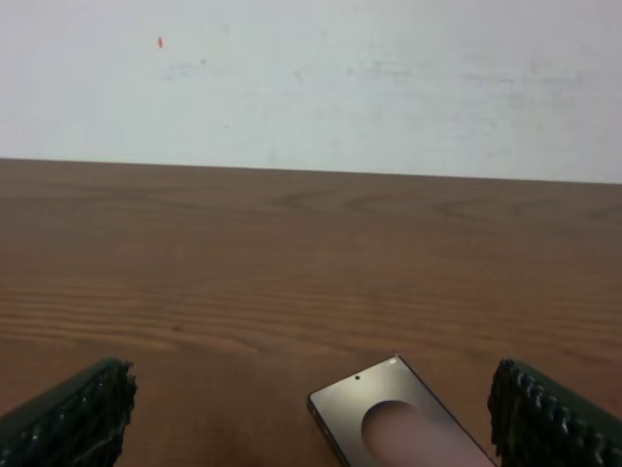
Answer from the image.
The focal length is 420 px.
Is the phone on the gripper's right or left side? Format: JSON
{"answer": "right"}

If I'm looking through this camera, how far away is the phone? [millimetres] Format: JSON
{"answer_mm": 266}

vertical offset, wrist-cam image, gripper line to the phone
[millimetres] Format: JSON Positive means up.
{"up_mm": -155}

